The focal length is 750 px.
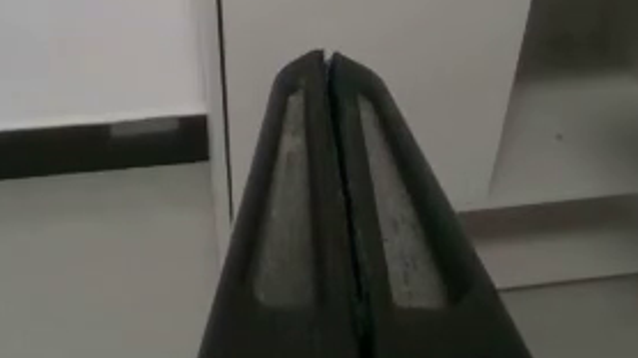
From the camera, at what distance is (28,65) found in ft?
2.327

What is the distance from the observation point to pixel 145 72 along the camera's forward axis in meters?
0.741

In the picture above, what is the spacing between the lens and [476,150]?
604mm

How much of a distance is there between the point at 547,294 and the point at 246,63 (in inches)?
16.03

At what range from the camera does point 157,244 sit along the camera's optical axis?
736 mm

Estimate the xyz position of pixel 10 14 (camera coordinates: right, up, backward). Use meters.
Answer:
(-0.295, 0.156, -0.674)

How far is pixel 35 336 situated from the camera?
665 mm

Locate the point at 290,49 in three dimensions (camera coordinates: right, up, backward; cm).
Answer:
(-2.1, 8.8, -49.6)

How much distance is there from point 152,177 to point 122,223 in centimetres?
6.3

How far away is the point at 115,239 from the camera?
0.736 m

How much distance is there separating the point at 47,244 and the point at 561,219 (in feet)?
1.704

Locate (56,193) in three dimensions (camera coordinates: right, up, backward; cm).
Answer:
(-27.7, -1.5, -76.3)

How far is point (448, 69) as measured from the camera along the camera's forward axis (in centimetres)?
54.4

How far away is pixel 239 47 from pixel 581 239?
0.451 meters

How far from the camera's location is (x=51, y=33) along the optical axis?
69.4 centimetres

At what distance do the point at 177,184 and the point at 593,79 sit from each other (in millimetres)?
443

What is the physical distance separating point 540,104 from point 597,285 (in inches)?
7.26

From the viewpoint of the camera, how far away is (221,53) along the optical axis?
48.5cm
